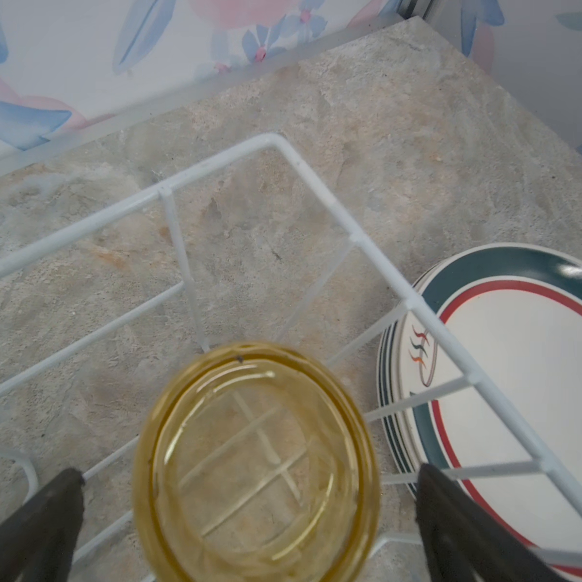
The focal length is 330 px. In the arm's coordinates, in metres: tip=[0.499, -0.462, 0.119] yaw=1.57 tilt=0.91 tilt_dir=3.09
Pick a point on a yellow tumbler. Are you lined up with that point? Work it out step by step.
Yellow tumbler: pixel (258, 508)
Spot straight below the gripper: (229, 476)
Gap right in the image ≈ 0.016 m
Gap up in the image ≈ -0.015 m
Image right, in the arm's axes = (cos(yaw), sin(yaw)) = (cos(1.57), sin(1.57)) = (0.001, 1.000)
Image up, in the arm's axes = (-sin(yaw), cos(yaw)) = (-1.000, 0.001)
Move = gap right × image right + gap up × image up = 0.016 × (0.001, 1.000) + (-0.015) × (-1.000, 0.001) = (0.015, 0.016) m
New position = tip + move = (0.499, -0.462) + (0.015, 0.016) = (0.514, -0.446) m
Length of the move = √(0.015² + 0.016²) = 0.022 m
Lined up (within 0.02 m)? 0.022 ≥ 0.02, so no
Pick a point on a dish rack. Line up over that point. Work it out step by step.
Dish rack: pixel (379, 262)
Spot straight below the gripper: (229, 476)
Gap right in the image ≈ 0.043 m
Gap up in the image ≈ 0.059 m
Image right, in the arm's axes = (cos(yaw), sin(yaw)) = (cos(1.57), sin(1.57)) = (0.001, 1.000)
Image up, in the arm's axes = (-sin(yaw), cos(yaw)) = (-1.000, 0.001)
Move = gap right × image right + gap up × image up = 0.043 × (0.001, 1.000) + 0.059 × (-1.000, 0.001) = (-0.059, 0.043) m
New position = tip + move = (0.499, -0.462) + (-0.059, 0.043) = (0.440, -0.419) m
Length of the move = √((-0.059)² + 0.043²) = 0.073 m
Lined up to begin with (within 0.02 m)? 0.073 ≥ 0.02, so no
